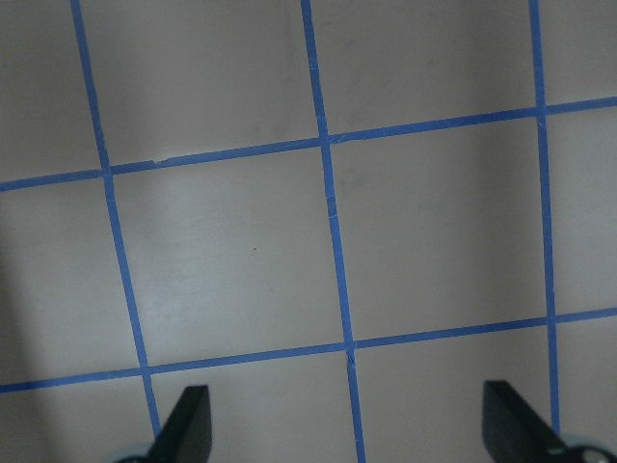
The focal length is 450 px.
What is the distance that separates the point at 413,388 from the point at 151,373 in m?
0.303

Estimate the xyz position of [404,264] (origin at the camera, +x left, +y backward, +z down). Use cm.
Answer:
(-10.6, -50.0, 3.5)

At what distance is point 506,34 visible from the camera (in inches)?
18.40

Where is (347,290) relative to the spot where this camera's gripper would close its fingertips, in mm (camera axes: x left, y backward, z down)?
(-30, -344, 7)

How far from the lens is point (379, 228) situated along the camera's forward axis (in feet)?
1.624

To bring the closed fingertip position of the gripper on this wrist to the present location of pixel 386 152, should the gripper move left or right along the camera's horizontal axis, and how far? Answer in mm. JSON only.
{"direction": "right", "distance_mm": 70}

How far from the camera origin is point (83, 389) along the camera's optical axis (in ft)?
1.710

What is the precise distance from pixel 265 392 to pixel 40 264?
0.960 feet

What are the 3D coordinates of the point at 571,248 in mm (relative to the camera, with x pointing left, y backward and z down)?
(-290, -496, 17)

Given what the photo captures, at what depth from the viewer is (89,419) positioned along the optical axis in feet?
1.727

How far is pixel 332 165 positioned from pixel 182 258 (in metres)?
0.195

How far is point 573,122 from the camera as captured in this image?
1.570ft

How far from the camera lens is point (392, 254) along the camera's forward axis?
499 millimetres

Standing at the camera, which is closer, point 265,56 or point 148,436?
point 265,56

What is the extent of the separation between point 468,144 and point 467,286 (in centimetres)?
15.8

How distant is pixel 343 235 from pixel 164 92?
247 millimetres

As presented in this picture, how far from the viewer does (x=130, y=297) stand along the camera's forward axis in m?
0.506

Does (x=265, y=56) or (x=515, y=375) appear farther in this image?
(x=515, y=375)

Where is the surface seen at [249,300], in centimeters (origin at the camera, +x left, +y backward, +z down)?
(6.9, -50.7, 7.6)

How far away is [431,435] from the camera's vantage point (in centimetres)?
52.6

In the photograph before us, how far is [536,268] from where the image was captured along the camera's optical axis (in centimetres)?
50.0

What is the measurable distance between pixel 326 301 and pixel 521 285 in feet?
0.720

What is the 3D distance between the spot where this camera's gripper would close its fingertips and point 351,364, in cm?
36.9

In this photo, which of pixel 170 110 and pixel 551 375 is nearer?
pixel 170 110

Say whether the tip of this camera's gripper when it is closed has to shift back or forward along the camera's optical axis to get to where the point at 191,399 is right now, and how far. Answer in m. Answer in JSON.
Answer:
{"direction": "back", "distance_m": 0.027}
